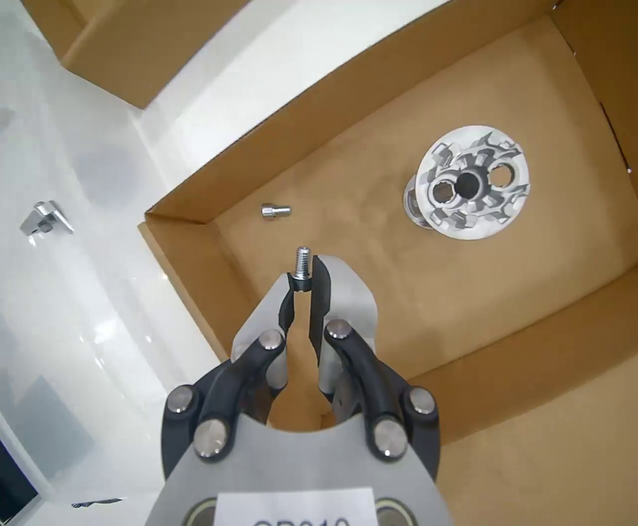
Q1. quick q: the toothed flanged hub at pixel (469, 183) farther from cam than the surface at (532, 170)?
1. No
2. Yes
A1. 1. No

Q2. What is the distance between the camera and the small bolt at pixel (302, 260)?
1. 8.3 centimetres
2. 18.7 centimetres
3. 12.5 centimetres
A2. 3. 12.5 centimetres

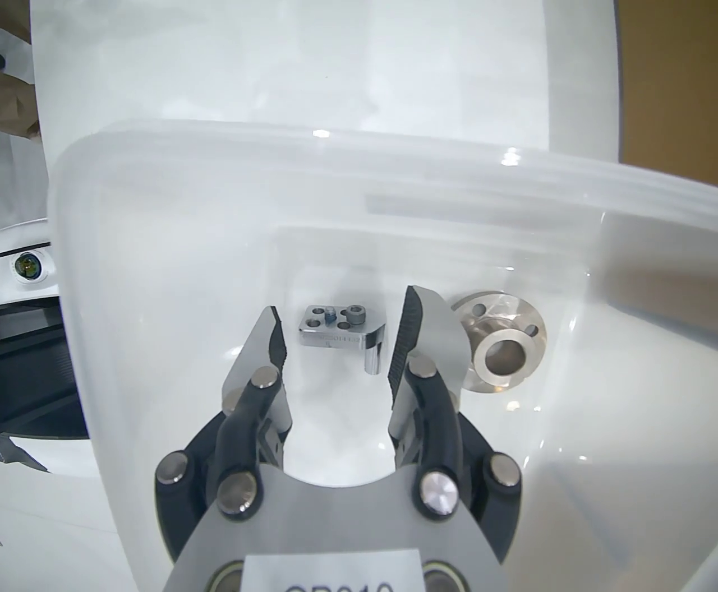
Q3. quick q: the metal block at pixel (331, 331) farther from cam than the surface at (214, 483)?
1. Yes
2. No
A3. 1. Yes

Q4. What is the distance between the camera and the surface at (332, 87)?
1. 6.9 centimetres
2. 13.1 centimetres
3. 24.8 centimetres
4. 3.6 centimetres
A4. 2. 13.1 centimetres

